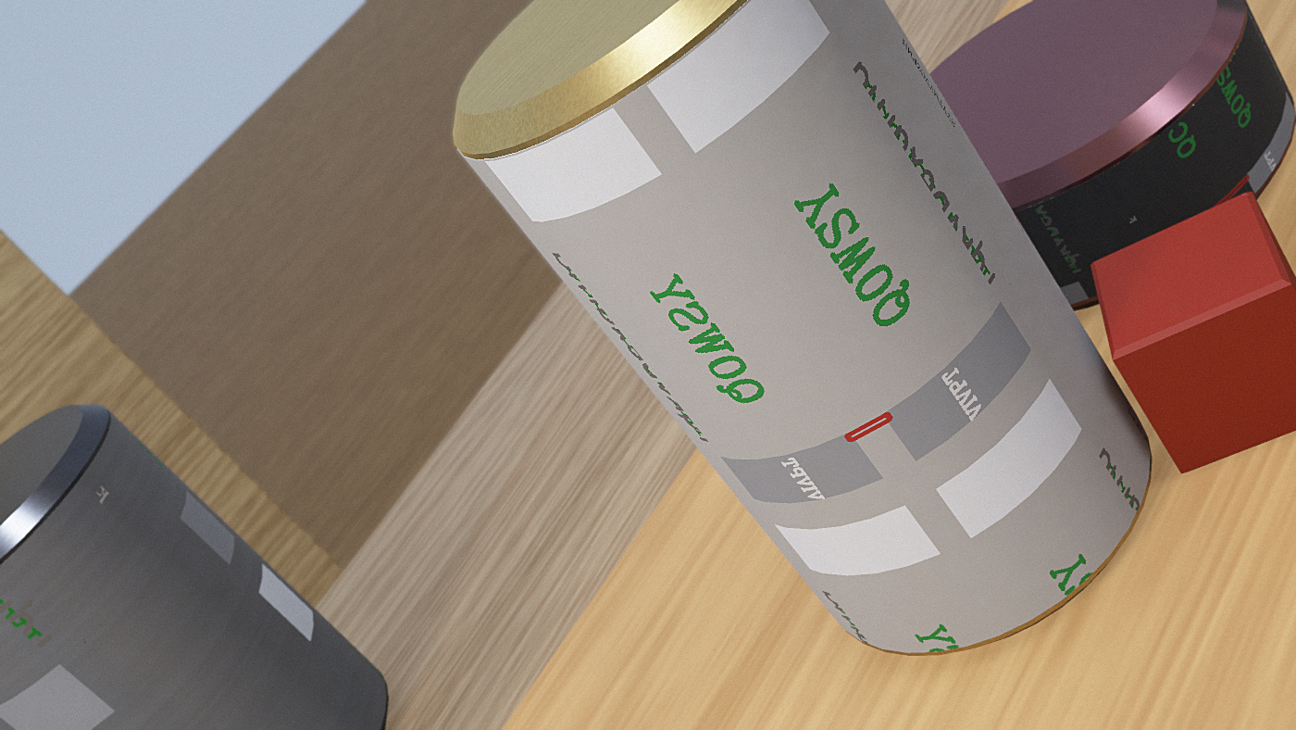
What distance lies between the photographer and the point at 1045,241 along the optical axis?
0.293m

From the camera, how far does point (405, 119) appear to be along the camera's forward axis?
12.084ft

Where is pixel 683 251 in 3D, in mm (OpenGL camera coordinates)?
(5, 16, -208)

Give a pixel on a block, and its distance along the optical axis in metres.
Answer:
[1205, 331], 0.236 metres

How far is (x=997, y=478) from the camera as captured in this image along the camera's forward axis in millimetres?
230

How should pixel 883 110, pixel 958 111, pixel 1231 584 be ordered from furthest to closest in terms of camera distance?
pixel 958 111 > pixel 1231 584 > pixel 883 110

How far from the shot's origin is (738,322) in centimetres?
21.4

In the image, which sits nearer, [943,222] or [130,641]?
[943,222]

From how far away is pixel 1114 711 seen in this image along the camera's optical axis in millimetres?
226

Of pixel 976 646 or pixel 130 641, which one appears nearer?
pixel 976 646

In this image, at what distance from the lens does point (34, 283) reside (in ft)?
4.120

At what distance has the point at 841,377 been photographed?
218 mm

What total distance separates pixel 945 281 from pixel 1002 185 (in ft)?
0.267

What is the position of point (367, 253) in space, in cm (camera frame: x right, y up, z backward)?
(-56.9, 22.6, -299.8)

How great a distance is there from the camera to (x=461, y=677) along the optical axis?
1.241 ft

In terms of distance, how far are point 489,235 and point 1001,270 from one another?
7.990 ft

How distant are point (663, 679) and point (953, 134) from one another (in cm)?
13.0

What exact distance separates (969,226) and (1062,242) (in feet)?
0.257
